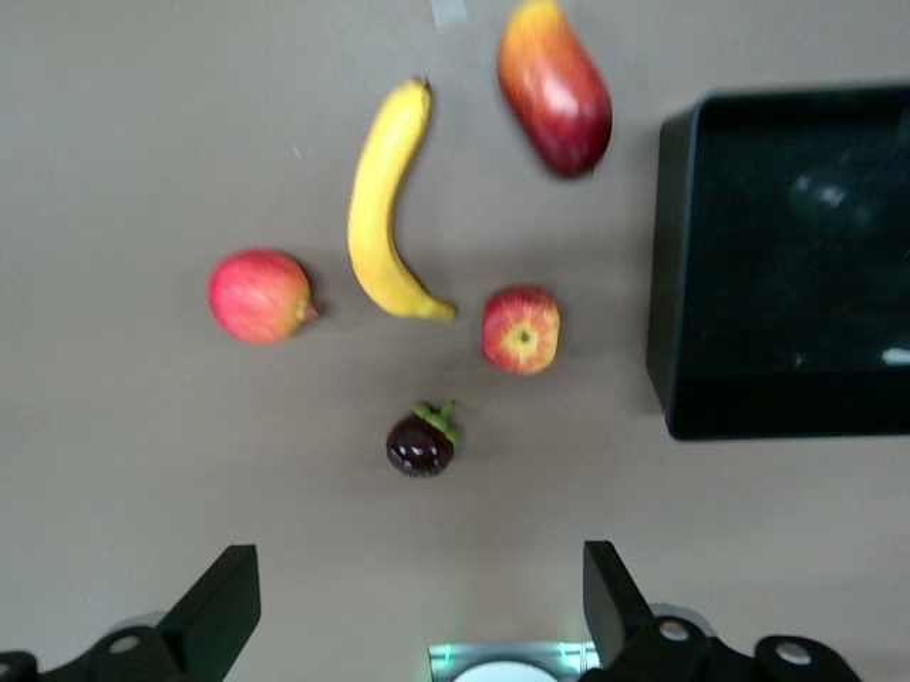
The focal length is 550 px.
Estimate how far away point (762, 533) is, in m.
0.554
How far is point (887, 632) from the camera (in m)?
0.592
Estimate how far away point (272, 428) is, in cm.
54.1
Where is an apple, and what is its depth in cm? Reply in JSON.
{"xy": [521, 328], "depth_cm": 42.4}
